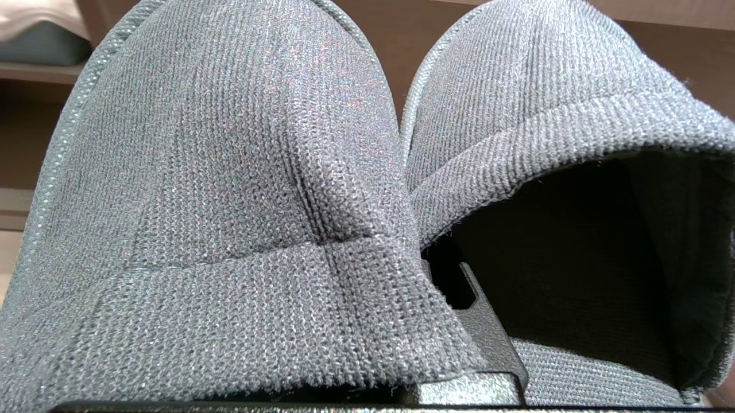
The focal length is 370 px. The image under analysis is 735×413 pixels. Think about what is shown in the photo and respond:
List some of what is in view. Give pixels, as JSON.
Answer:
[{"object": "slippers", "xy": [229, 201]}]

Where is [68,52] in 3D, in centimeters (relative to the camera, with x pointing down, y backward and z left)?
(-27.4, -64.9, 53.7)

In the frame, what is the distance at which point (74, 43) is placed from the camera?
649 mm

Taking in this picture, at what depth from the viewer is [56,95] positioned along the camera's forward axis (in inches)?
46.20

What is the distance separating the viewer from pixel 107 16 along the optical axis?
1.906 ft

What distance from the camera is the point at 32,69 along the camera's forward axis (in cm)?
64.6

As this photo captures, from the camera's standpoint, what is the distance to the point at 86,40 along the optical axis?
0.660 m

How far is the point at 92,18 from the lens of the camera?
1.913 ft

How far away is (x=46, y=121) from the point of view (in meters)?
1.101

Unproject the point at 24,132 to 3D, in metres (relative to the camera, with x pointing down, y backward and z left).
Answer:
(-0.217, -1.063, 1.005)

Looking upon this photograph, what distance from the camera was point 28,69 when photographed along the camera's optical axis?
25.27 inches
